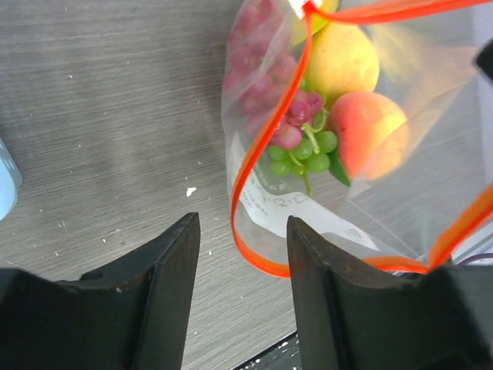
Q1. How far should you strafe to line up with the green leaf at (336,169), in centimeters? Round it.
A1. The arm's lateral step to align the jaws with the green leaf at (336,169) is 8 centimeters to the right.

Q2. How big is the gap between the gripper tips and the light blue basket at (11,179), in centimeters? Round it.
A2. Distance from the fingertips to the light blue basket: 12 centimeters.

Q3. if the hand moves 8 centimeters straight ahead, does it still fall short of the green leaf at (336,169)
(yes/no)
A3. yes

